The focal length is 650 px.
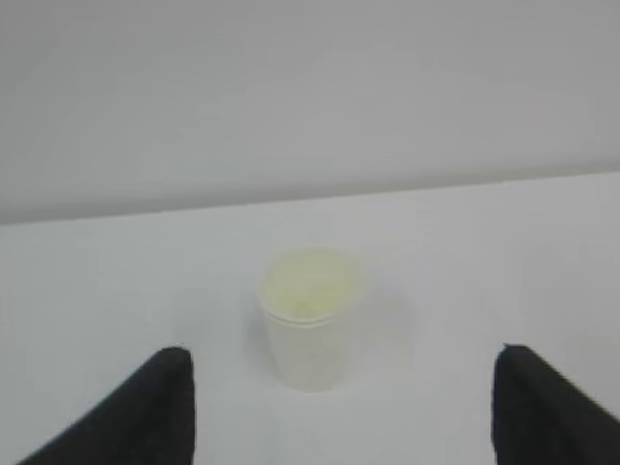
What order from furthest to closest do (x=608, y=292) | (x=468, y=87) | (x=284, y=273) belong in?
(x=468, y=87)
(x=608, y=292)
(x=284, y=273)

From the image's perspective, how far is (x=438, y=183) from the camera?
69.1 centimetres

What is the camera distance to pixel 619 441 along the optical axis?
3.31 inches

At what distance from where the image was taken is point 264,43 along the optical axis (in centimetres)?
56.1

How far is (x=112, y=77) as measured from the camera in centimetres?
57.2

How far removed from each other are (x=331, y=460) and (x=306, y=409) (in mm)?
42

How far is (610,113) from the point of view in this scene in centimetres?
64.8

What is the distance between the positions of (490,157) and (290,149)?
0.684ft

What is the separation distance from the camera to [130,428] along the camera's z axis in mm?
90

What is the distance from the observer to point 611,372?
46.4 cm

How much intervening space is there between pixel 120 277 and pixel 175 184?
5.36 inches

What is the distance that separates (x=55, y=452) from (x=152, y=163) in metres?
0.576

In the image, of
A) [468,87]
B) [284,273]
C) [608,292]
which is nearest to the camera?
[284,273]

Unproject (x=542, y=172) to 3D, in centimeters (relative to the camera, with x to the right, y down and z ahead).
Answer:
(24.7, -6.4, 69.0)

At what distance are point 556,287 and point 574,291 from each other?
14 mm

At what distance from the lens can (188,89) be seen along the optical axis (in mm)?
587

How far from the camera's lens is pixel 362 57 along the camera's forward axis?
58.0 cm

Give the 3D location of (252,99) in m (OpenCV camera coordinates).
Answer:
(-0.052, -0.122, 0.600)

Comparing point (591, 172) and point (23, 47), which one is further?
point (591, 172)

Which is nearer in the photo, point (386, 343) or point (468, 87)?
point (386, 343)

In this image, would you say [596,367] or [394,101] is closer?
[596,367]

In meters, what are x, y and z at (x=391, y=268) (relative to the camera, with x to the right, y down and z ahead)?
(0.070, 0.031, 0.558)

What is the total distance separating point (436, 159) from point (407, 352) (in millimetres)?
253
